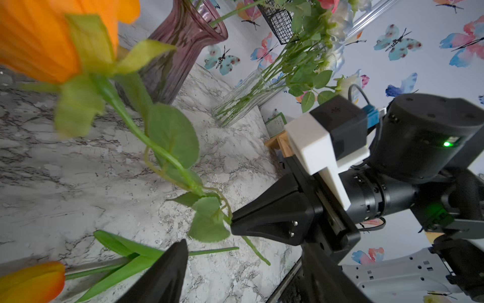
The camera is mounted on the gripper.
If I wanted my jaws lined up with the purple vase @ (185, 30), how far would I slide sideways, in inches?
Should be 3.4 in to the left.
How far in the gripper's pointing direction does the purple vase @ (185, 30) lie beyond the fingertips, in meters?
The purple vase @ (185, 30) is 0.238 m ahead.
